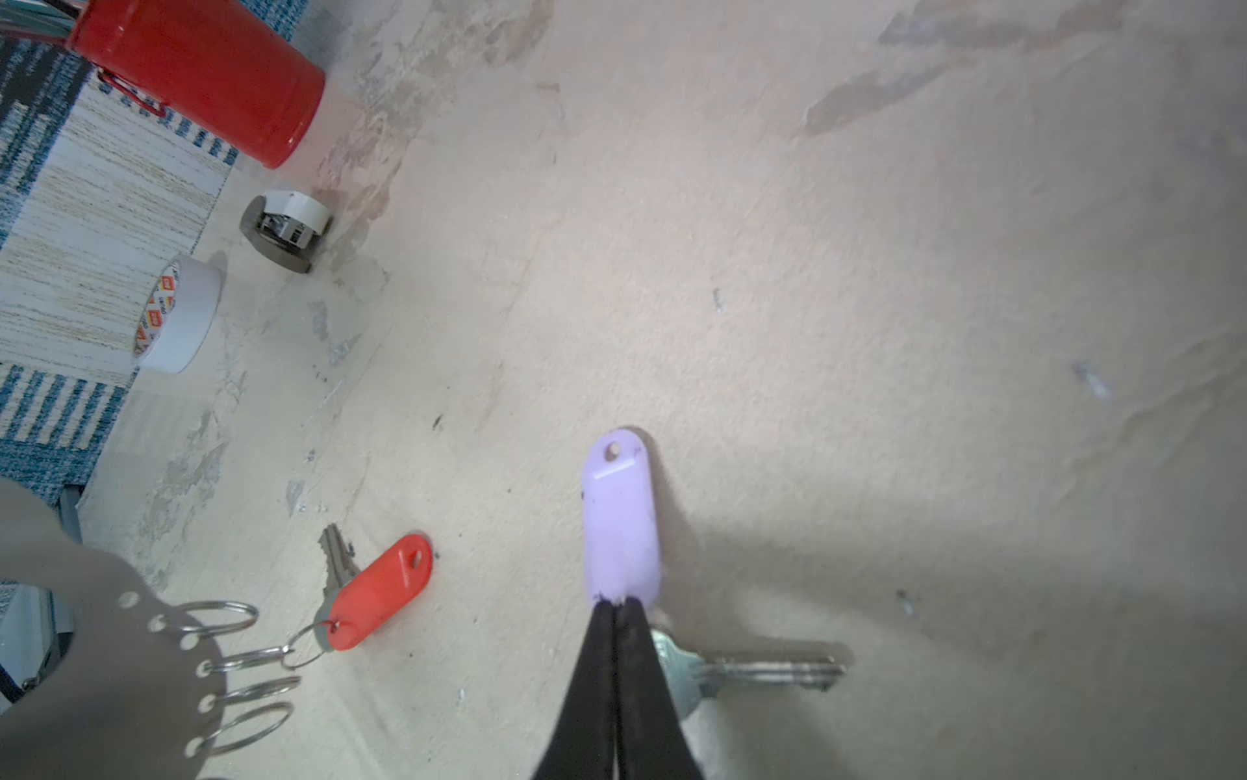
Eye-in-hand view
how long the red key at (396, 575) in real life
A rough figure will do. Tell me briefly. 47 millimetres or so.
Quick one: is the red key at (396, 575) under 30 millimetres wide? yes
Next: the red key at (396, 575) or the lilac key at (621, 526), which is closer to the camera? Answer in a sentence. It's the lilac key.
